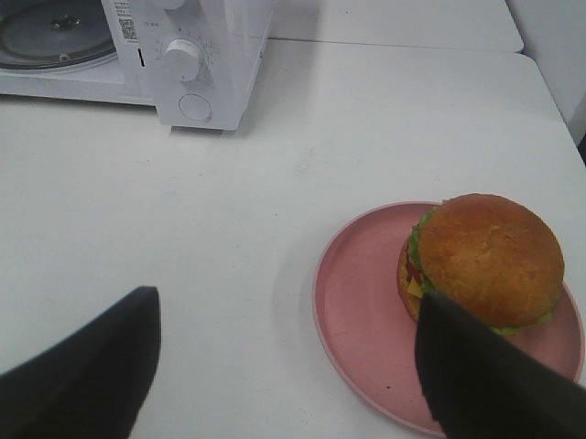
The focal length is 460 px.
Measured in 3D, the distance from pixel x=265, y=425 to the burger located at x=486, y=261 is 194 millimeters.
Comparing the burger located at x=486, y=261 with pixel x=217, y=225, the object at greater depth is pixel x=217, y=225.
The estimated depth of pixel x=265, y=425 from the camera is 334 millimeters.
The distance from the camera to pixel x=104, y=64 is 561 millimeters.
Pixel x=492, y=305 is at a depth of 293 millimeters.
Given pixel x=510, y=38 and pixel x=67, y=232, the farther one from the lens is pixel x=510, y=38.
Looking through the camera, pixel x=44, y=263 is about 426 millimeters away.
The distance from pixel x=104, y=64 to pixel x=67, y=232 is 227 millimeters.
